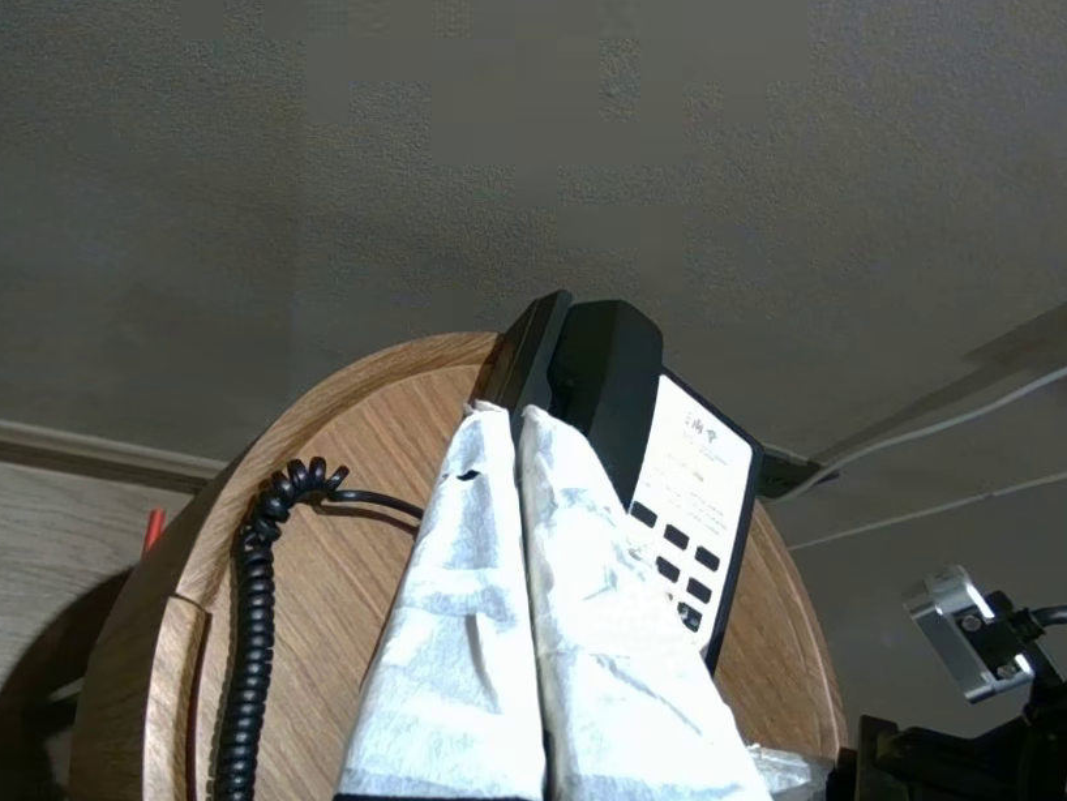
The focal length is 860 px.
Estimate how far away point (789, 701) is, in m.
0.50
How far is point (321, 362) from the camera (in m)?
0.68
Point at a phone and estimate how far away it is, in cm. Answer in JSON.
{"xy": [579, 351], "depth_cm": 38.4}
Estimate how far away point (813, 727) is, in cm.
50.3
